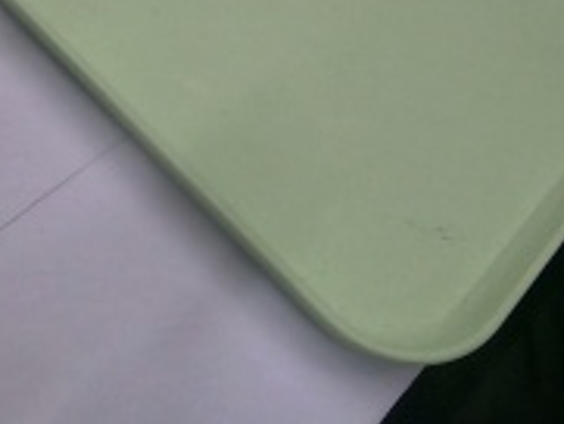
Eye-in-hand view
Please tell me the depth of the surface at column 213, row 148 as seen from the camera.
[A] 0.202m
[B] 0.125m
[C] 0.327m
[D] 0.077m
[A] 0.202m
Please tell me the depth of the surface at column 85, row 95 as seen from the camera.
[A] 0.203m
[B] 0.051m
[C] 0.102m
[A] 0.203m
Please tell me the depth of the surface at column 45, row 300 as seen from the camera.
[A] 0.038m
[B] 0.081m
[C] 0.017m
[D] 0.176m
[D] 0.176m
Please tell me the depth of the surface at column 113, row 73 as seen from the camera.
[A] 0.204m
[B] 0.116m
[A] 0.204m
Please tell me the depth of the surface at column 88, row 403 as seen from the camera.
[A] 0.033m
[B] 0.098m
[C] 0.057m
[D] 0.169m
[D] 0.169m
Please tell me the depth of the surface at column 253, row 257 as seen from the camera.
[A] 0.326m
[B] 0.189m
[B] 0.189m
